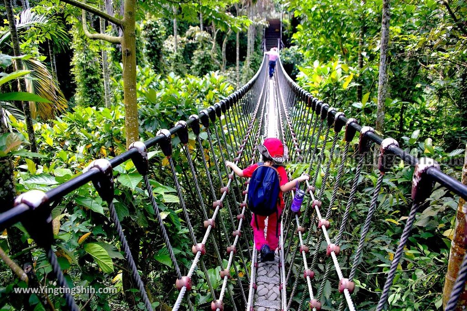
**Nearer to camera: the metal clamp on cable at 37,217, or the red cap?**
the metal clamp on cable

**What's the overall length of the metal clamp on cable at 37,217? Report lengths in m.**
0.18 m

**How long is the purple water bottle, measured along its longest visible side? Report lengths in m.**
0.23 m

